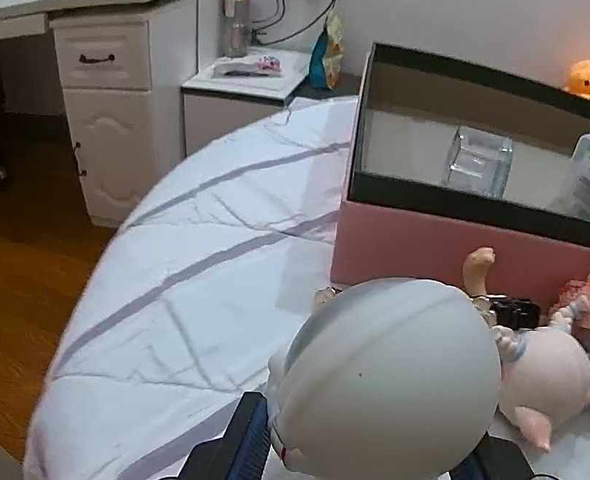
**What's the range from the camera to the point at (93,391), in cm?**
15.4cm

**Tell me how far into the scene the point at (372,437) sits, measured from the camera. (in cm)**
7.5cm

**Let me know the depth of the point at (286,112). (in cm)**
35.5cm

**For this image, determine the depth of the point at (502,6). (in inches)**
43.7in

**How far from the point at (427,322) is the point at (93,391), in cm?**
13.4cm

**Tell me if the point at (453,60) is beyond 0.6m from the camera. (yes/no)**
no

